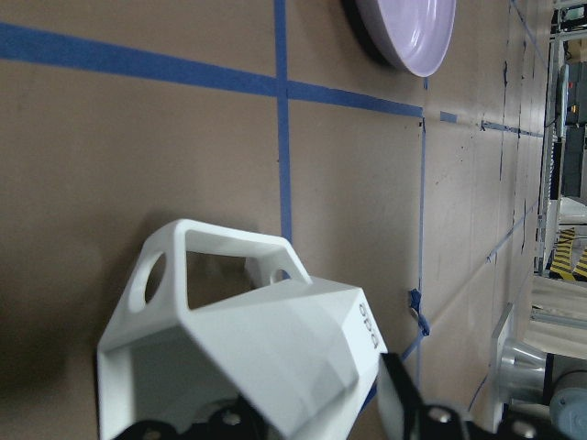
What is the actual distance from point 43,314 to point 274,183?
124 millimetres

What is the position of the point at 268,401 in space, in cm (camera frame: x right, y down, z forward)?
(-0.8, 5.1, 11.7)

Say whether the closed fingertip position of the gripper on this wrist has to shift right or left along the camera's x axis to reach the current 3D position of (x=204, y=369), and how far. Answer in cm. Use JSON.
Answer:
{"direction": "left", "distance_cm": 4.2}

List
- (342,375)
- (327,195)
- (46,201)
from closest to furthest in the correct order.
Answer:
(46,201) < (342,375) < (327,195)

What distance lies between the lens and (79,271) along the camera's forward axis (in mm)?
137

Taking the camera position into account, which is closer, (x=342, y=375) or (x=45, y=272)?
(x=45, y=272)

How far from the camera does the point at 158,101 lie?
0.159 meters

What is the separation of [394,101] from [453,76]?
0.190 m

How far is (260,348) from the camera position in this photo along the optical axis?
0.129 meters

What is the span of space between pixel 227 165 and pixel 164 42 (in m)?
0.056

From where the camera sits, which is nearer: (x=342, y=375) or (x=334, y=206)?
(x=342, y=375)

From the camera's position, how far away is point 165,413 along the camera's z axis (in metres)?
0.145

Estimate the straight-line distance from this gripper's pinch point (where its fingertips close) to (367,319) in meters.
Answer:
0.038

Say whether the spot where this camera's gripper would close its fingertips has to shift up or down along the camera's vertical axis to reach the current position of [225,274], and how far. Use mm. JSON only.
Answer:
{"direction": "up", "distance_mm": 33}

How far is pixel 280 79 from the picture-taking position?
0.220 m

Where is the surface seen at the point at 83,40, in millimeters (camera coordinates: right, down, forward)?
(-67, -56, 133)

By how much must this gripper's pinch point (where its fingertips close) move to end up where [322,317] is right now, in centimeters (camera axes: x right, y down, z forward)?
(-0.2, -2.1, 0.2)

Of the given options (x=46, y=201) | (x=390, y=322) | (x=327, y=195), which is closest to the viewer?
(x=46, y=201)

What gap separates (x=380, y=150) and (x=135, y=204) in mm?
224

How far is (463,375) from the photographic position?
68.3cm

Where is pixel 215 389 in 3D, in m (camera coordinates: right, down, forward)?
(-0.027, 0.055, 0.137)

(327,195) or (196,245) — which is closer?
(196,245)

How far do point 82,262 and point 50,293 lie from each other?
1.3 centimetres

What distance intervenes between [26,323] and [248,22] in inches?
6.00

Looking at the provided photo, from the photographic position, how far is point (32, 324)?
126 mm

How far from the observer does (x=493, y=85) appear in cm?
71.1

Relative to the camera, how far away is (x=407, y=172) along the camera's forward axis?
1.283 feet
